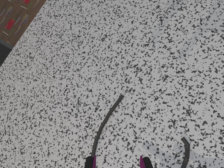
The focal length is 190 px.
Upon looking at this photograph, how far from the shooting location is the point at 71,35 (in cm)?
37.9

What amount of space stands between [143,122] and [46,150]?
167 mm

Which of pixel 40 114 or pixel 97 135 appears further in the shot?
pixel 40 114

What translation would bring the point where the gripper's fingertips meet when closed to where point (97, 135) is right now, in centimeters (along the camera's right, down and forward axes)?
(-2.6, 0.8, 11.1)

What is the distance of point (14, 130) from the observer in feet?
1.170

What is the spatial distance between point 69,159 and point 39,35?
267 mm

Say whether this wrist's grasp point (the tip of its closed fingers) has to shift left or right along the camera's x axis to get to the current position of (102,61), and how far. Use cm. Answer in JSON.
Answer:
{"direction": "left", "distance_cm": 2.2}

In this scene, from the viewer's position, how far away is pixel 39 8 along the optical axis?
1970 millimetres

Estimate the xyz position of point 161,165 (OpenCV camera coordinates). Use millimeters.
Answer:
(62, 101, 242)

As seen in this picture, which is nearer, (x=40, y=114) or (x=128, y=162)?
(x=128, y=162)

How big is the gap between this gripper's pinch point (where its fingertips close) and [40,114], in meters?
0.218

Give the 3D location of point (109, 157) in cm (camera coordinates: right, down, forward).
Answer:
(-0.3, 10.3, 27.0)

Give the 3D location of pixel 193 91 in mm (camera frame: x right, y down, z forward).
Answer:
(107, 9, 255)

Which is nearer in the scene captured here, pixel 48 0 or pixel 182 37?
pixel 182 37

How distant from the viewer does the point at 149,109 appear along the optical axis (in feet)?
0.887

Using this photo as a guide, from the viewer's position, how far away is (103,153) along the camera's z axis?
27.6 centimetres

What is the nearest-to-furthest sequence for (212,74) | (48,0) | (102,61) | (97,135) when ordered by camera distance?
1. (212,74)
2. (97,135)
3. (102,61)
4. (48,0)

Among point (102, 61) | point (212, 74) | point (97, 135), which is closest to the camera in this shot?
point (212, 74)

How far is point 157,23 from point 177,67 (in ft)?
0.275

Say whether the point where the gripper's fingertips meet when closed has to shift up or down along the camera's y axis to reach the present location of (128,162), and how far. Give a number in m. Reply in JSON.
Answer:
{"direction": "down", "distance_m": 0.037}

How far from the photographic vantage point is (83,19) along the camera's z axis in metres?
0.380

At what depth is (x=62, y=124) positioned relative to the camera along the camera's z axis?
0.319 m

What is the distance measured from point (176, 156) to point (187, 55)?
138 mm

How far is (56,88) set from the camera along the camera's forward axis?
0.350 m

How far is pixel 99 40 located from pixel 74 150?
7.50 inches

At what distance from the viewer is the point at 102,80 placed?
12.47 inches

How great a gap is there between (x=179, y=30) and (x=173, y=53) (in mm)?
39
